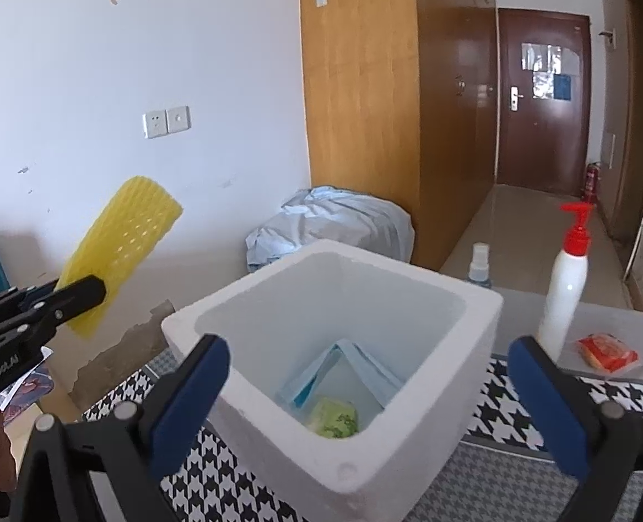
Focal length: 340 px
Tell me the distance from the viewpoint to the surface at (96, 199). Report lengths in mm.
~882 millimetres
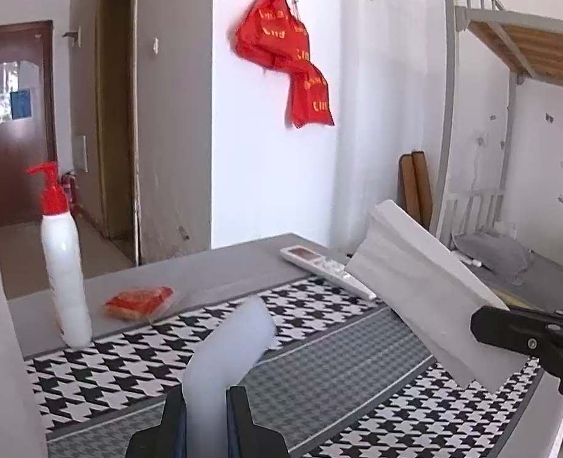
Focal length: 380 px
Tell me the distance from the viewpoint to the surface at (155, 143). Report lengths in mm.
~1839 millimetres
